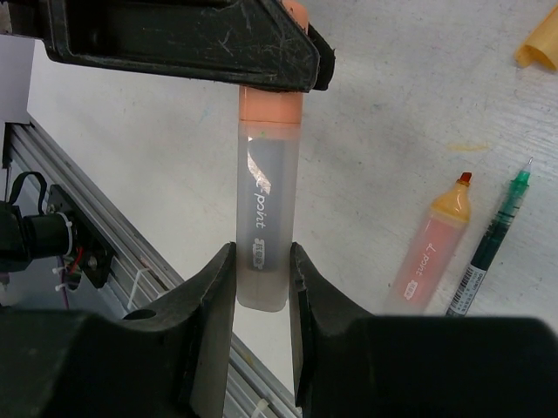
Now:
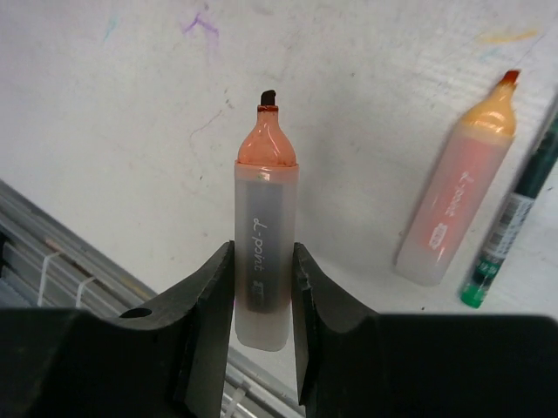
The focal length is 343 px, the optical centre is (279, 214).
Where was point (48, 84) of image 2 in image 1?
[159, 148]
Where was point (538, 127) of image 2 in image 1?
[488, 216]
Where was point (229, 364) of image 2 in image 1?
[257, 375]
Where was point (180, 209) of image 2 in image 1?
hidden
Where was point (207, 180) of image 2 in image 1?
hidden
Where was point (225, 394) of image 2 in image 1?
[251, 401]
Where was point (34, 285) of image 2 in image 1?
[127, 291]
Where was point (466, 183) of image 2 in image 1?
[431, 251]
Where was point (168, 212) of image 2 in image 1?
hidden
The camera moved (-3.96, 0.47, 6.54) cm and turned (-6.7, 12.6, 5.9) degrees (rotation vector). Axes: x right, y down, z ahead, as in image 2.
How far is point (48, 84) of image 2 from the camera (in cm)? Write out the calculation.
Same point in image 1: (159, 148)
Lens distortion: small
Without the rotation = (159, 148) rotated by (6.7, -12.6, -5.9) degrees = (51, 114)
Disparity in y = 114 - 84 = 30 px
Pixels from centre = 114 - 214 = -100 px
Depth = (focal length * move down - pixels from centre * move ahead) / disparity = (343 * 0.47 - (-100) * 6.54) / 30 = (161.21 - (-654)) / 30 = 815.21 / 30 = 27.2 cm
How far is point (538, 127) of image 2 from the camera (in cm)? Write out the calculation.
Same point in image 1: (488, 216)
Lens distortion: small
Without the rotation = (488, 216) rotated by (6.7, -12.6, -5.9) degrees = (394, 161)
Disparity in x = 394 - 538 = -144 px
Pixels from centre = 394 - 279 = 115 px
Depth = (focal length * move right - pixels from centre * move ahead) / disparity = (343 * (-3.96) - 115 * 6.54) / (-144) = (-1358.28 - 752.1) / (-144) = -2110.38 / (-144) = 14.7 cm
